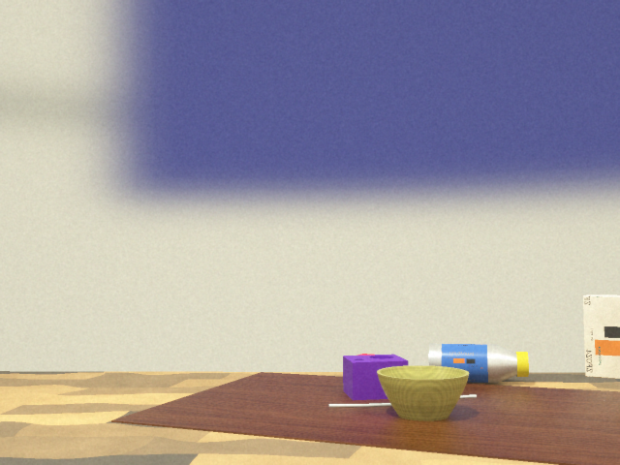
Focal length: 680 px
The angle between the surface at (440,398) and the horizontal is 63 deg.
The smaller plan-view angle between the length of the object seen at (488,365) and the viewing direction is 77 deg.
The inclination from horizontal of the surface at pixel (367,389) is 90 deg.
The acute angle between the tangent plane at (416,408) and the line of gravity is 30 deg.
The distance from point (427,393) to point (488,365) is 22.4 cm.
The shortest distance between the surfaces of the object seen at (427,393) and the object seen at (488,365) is 13.4 cm.
